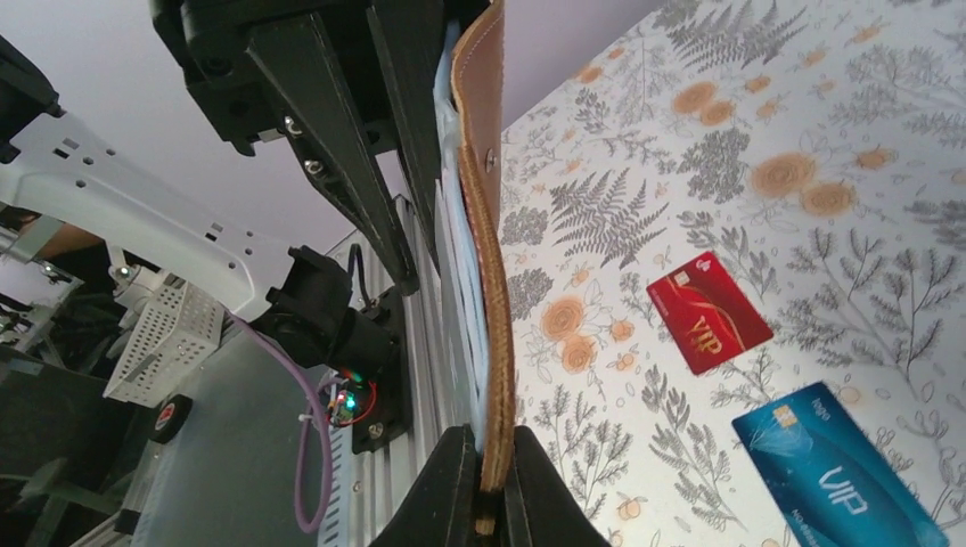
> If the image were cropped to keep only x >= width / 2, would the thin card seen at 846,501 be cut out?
No.
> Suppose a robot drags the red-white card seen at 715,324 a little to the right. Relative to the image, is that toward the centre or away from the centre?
Away from the centre.
